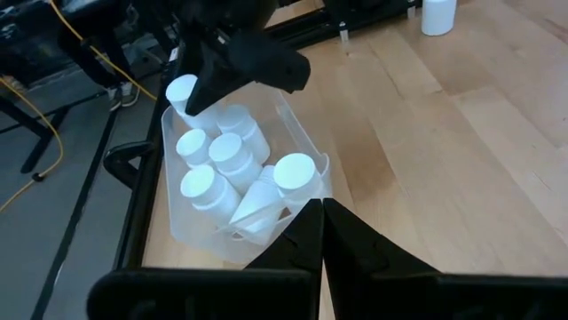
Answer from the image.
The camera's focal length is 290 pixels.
camera depth of point column 164, row 253 (m): 0.32
point column 163, row 95 depth value (m): 0.49
point column 214, row 44 depth value (m): 0.25
camera proximity point column 548, row 96 vs point column 336, row 47: point column 548, row 96
point column 519, row 105 camera distance (m): 0.30
point column 446, row 132 depth (m): 0.30
